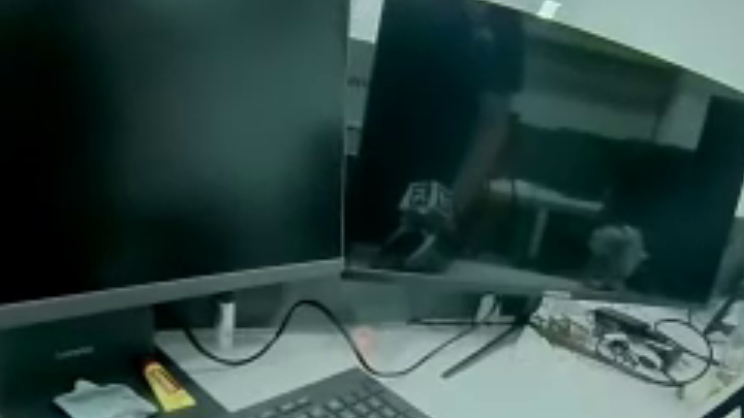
The estimated width of the wide black monitor at pixel (531, 159) is 363 mm.
